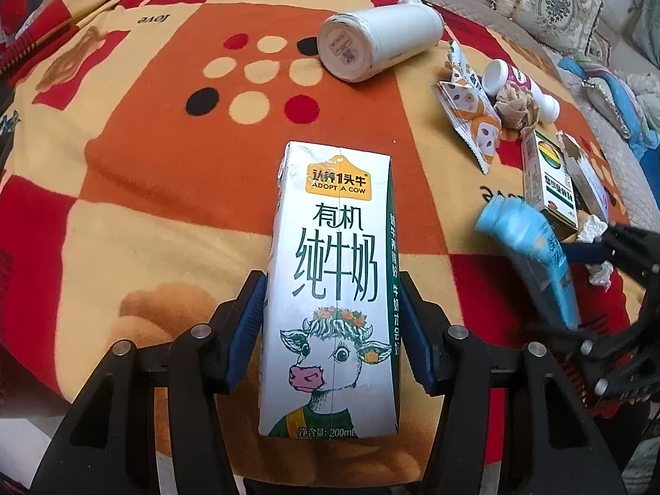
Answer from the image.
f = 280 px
1. how far away is the white bottle near <378, 40> from the camera in this shot
Answer in millimeters. Roughly is fine.
191
2. Grasp planning: width of the white milk carton (millimeters)? Roughly is fine.
46
3. The orange-patterned wrapper or the small pink-labelled bottle near <525, 82>, farther from camera?
small pink-labelled bottle
